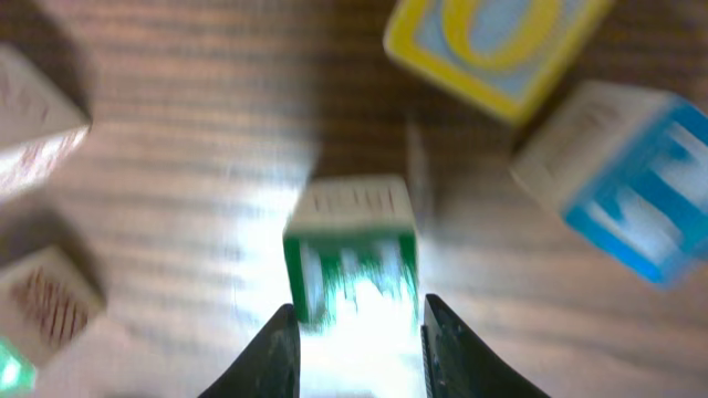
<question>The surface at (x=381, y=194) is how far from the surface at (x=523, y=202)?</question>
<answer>0.044 m</answer>
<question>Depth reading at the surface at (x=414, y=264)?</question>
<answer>0.080 m</answer>
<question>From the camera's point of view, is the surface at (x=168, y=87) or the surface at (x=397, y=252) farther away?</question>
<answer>the surface at (x=168, y=87)</answer>
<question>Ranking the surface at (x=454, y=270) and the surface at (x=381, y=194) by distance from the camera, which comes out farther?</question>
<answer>the surface at (x=454, y=270)</answer>
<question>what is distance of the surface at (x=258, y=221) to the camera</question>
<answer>0.114 m</answer>
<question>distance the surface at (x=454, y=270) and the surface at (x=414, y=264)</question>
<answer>0.042 m</answer>
